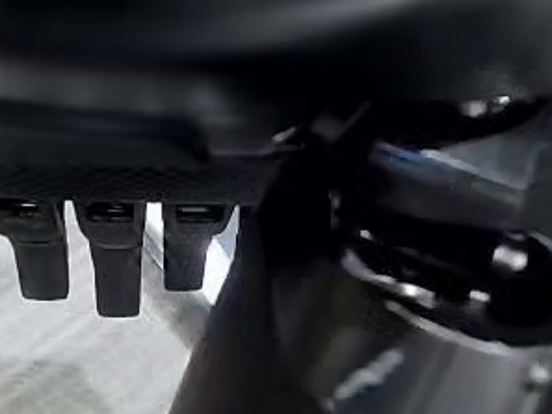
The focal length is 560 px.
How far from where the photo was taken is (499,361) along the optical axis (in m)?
0.07

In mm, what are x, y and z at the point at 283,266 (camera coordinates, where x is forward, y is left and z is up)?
(72, -1, -8)

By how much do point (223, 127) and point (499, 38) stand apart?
0.096ft

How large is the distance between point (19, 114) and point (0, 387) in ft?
1.93

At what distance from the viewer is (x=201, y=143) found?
2.62 inches

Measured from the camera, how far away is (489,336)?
6.6cm

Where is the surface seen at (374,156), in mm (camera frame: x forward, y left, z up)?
(72, -12, 6)

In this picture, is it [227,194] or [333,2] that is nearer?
[333,2]

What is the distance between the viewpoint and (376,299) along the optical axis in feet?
0.21

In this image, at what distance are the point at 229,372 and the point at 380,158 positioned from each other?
0.116 ft

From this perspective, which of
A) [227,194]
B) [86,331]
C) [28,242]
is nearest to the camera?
[227,194]

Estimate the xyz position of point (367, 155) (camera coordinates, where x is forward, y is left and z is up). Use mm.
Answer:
(72, -11, 6)

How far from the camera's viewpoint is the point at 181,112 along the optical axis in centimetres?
6.2

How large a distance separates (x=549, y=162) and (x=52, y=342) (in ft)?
1.96

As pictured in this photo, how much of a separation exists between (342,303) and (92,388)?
59.0 centimetres

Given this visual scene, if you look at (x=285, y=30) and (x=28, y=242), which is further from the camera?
(x=28, y=242)

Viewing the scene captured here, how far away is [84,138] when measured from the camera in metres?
0.06

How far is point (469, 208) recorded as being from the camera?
0.244ft

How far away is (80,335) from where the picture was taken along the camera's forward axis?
1.957ft

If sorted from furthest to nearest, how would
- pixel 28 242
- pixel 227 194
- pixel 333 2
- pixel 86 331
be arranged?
pixel 86 331 > pixel 28 242 > pixel 227 194 > pixel 333 2

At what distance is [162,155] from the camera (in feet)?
0.22
